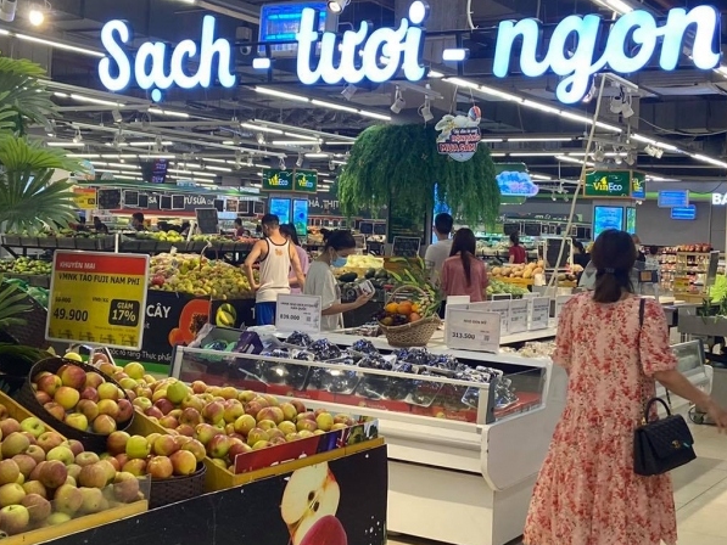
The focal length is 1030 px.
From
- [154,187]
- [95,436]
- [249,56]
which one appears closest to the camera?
[95,436]

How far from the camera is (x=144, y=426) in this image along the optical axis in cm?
345

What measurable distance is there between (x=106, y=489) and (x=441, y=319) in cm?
544

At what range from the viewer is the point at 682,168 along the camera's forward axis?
1213 inches

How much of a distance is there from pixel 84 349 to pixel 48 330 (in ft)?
1.57

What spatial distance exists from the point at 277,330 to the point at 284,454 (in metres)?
3.28

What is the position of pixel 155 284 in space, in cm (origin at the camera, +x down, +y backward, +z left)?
(12, -1132, 229)

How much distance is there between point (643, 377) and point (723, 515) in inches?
99.8

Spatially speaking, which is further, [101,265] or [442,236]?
[442,236]

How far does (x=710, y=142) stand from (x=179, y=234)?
15.2 m

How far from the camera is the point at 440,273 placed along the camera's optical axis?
30.1 feet

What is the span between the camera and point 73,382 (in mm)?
3494

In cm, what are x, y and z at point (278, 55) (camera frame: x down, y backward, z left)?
(-269, -1263, 106)

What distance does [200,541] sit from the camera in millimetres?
3192

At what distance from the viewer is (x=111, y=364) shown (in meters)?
3.95

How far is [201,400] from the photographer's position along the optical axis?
3.88 m

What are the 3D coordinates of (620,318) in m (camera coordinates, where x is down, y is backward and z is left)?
(0.19, -4.36, -1.08)

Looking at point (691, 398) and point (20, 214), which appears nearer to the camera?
point (20, 214)

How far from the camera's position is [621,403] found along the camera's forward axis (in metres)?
4.35

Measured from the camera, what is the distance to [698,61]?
26.7ft

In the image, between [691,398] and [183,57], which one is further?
[183,57]

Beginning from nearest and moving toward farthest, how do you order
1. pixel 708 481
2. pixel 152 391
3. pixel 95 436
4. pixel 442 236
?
1. pixel 95 436
2. pixel 152 391
3. pixel 708 481
4. pixel 442 236

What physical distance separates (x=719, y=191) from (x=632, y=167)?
5.78 meters
